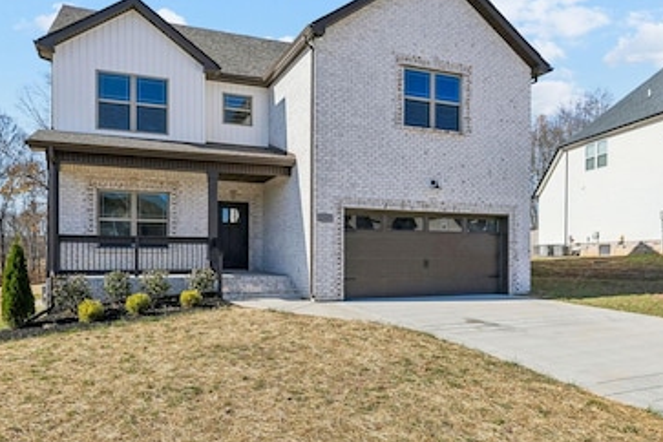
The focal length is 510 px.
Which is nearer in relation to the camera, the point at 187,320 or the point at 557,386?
the point at 557,386

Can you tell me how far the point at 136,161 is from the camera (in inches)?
465

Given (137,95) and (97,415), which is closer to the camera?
(97,415)

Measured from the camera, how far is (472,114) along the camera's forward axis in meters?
14.7

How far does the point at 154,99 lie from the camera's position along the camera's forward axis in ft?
46.3

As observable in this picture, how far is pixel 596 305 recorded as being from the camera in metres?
12.1

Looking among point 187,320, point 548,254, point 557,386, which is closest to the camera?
point 557,386

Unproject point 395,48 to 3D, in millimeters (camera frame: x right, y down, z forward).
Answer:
(1640, -4482, 13972)

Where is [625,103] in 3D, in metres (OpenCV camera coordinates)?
(16.40, -6.45, 30.04)

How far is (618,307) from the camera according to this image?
11802 mm

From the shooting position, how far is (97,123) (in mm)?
13385

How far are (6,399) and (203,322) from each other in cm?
393

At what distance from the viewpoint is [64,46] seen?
1321cm

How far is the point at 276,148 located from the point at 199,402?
36.3 feet

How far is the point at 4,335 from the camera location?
8379 millimetres

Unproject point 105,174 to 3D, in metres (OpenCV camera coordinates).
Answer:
(-6.00, -1.20, 13.27)

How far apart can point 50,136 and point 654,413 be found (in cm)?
1235

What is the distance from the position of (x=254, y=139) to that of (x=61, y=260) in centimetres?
651

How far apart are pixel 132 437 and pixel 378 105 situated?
10965 millimetres

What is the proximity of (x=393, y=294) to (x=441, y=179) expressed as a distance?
3.39 meters

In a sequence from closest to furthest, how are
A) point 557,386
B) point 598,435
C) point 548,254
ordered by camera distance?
point 598,435 → point 557,386 → point 548,254

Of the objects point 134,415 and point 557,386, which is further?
point 557,386

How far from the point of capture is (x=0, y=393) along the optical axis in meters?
5.23
